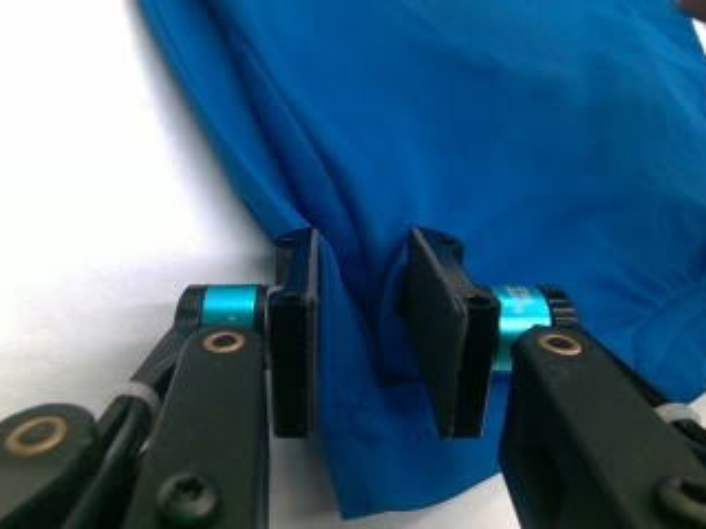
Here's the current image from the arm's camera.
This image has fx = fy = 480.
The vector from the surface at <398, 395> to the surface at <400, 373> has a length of 0.5 cm.
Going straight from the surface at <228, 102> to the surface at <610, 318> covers 14.1 cm.
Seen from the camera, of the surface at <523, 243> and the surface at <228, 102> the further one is the surface at <523, 243>.
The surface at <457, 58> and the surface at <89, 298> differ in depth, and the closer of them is the surface at <89, 298>.
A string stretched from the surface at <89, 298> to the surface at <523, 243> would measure 13.0 cm.
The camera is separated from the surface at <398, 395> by 10.1 cm.
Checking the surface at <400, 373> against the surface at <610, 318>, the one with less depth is the surface at <400, 373>.
